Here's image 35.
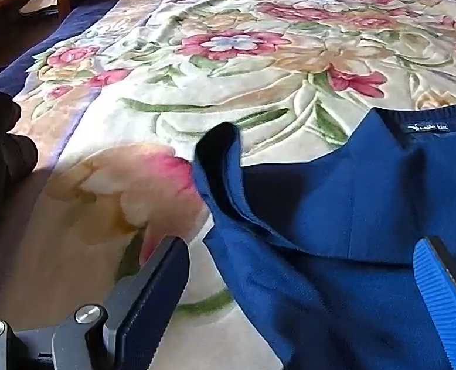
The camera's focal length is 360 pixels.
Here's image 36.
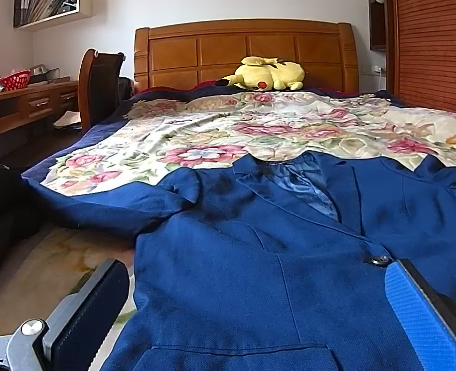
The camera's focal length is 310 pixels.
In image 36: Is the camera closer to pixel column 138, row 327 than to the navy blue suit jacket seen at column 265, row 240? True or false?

True.

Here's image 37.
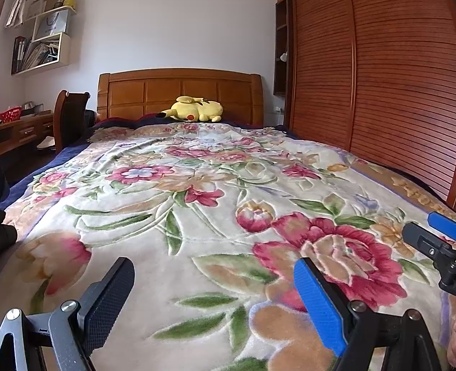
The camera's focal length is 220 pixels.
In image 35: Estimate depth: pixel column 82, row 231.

Approximately 0.263 m.

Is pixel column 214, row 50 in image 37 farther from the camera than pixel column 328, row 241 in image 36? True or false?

True.

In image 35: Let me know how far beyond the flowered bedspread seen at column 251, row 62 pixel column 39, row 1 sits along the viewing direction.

Approximately 0.673 m.

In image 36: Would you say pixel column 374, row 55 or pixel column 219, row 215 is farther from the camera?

Pixel column 374, row 55.

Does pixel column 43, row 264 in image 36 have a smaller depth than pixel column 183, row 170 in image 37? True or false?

True.

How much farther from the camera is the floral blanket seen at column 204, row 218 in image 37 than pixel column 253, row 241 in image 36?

0.084 m.

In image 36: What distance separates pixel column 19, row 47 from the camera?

Approximately 1.576 m.

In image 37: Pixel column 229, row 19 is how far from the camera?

Approximately 1.607 m.

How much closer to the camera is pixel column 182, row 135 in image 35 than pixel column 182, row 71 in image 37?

1.267 m.

